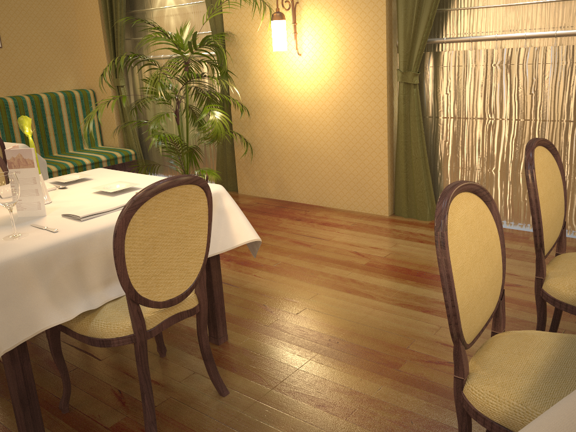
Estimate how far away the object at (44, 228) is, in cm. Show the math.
Edges: (31, 224), (58, 231)
Real size ~ 10.3 cm
Size in the image = sqrt((58 - 31)**2 + (231 - 224)**2) = 28 px
Focal length ~ 560 px
Depth = focal length * real size / size in the image = 560 * 10.3 / 28 = 206.0 cm
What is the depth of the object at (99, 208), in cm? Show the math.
Edges: (66, 217), (129, 199)
Real size ~ 26.1 cm
Size in the image = sqrt((129 - 66)**2 + (217 - 199)**2) = 66 px
Depth = focal length * real size / size in the image = 560 * 26.1 / 66 = 221.5 cm
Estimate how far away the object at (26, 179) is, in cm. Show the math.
Edges: (19, 145), (34, 216)
Real size ~ 28.9 cm
Size in the image = sqrt((34 - 19)**2 + (216 - 145)**2) = 73 px
Depth = focal length * real size / size in the image = 560 * 28.9 / 73 = 221.7 cm
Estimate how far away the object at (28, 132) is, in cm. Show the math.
Edges: (23, 115), (45, 203)
Real size ~ 39.4 cm
Size in the image = sqrt((45 - 23)**2 + (203 - 115)**2) = 91 px
Depth = focal length * real size / size in the image = 560 * 39.4 / 91 = 242.5 cm
